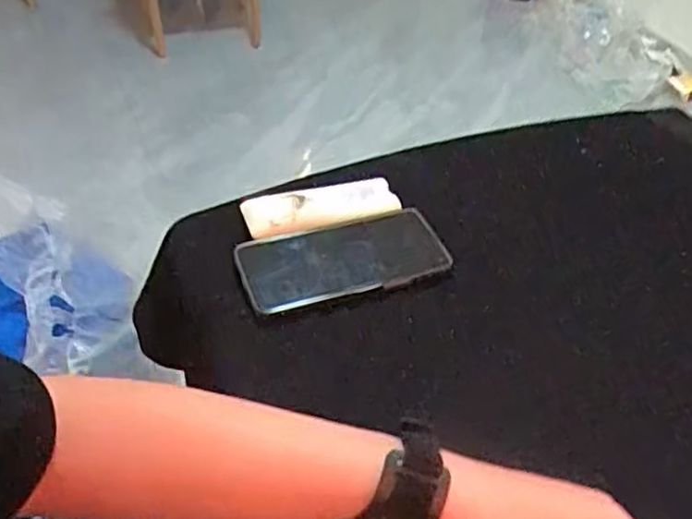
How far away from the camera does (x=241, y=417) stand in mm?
392

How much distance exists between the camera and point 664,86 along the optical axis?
95.76 inches

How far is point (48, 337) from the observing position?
2.189 feet

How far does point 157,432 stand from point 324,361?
0.204 metres

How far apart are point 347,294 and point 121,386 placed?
0.603 ft

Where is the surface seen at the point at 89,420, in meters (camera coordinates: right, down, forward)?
(-0.148, 0.093, 0.389)

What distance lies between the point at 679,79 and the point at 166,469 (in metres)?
2.503

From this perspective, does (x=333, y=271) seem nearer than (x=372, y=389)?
Yes

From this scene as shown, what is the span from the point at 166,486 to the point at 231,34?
1.670 m

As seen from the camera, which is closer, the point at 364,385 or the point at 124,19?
the point at 364,385

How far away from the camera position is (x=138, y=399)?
0.395 metres

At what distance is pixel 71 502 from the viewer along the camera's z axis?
14.99 inches

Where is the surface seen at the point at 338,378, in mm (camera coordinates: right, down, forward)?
(-6, 103, 589)

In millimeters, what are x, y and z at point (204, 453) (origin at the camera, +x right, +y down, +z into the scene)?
(-80, 111, 384)

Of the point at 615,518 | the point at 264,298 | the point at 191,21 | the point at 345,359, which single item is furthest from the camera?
the point at 191,21

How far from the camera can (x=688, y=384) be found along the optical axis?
2.188ft

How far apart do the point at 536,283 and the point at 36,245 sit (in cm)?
55.5

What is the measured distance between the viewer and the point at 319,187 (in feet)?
1.928

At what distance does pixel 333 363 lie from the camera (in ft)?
1.883

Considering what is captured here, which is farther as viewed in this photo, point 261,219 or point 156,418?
point 261,219

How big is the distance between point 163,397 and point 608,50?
2426mm

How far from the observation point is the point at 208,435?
388 mm

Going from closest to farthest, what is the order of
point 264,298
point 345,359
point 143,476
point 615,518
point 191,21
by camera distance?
point 615,518 → point 143,476 → point 264,298 → point 345,359 → point 191,21
